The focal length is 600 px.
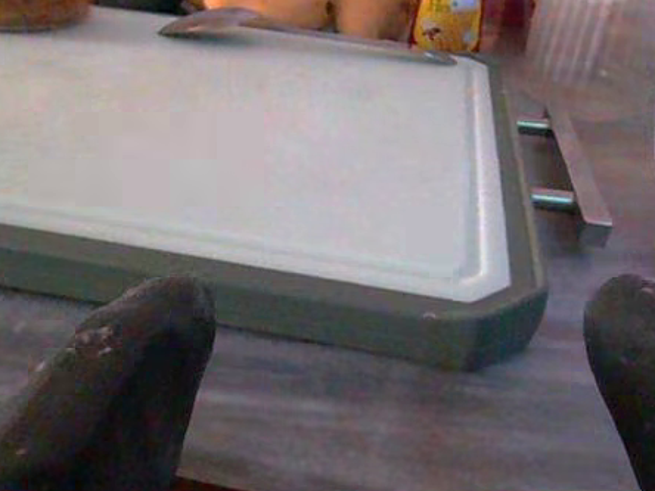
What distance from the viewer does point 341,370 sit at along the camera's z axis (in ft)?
0.558

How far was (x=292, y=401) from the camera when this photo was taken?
0.160 m

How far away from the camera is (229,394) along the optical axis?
0.161m

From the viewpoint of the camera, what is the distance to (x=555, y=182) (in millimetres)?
274

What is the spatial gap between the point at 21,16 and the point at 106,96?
0.117 metres

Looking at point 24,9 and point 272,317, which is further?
point 24,9

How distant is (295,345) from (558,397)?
0.253 ft

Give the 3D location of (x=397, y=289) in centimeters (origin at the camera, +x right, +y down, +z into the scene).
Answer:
(2.0, 1.3, 17.2)

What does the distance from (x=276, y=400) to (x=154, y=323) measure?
0.284 feet

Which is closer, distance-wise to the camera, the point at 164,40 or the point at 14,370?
the point at 14,370

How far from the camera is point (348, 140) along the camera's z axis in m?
0.259

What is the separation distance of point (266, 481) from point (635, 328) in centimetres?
9.5

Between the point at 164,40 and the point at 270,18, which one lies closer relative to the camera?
the point at 164,40

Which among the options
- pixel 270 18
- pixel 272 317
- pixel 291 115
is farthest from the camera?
pixel 270 18

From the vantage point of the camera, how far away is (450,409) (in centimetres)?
16.0

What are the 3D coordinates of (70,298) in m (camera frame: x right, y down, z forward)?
(-0.077, 0.016, 0.183)

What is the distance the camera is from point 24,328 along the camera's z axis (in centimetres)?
17.4

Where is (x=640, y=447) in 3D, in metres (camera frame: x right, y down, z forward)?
(0.043, 0.028, 0.078)

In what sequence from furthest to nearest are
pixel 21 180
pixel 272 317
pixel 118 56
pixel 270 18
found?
pixel 270 18, pixel 118 56, pixel 21 180, pixel 272 317

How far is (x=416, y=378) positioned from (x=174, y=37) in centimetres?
27.7

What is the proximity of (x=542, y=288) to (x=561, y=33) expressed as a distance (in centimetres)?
25.8

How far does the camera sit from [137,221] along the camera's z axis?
188 mm

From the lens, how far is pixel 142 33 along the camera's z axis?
0.366m
